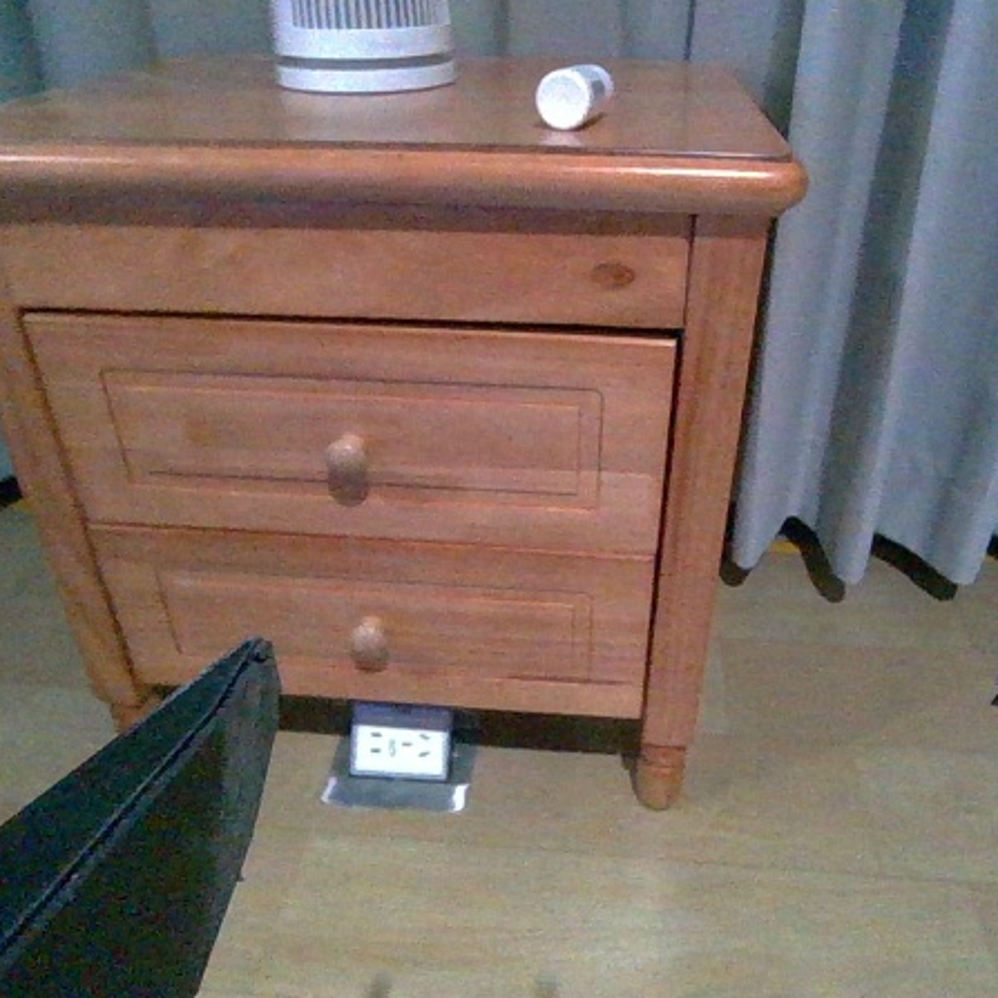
At which pixel can you see an orange-brown nightstand, and how far away, in centimeters? Format: JSON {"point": [717, 373], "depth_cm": 49}
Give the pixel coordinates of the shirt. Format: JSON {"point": null}
Where in the image can you see a small white medicine bottle? Format: JSON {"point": [572, 97]}
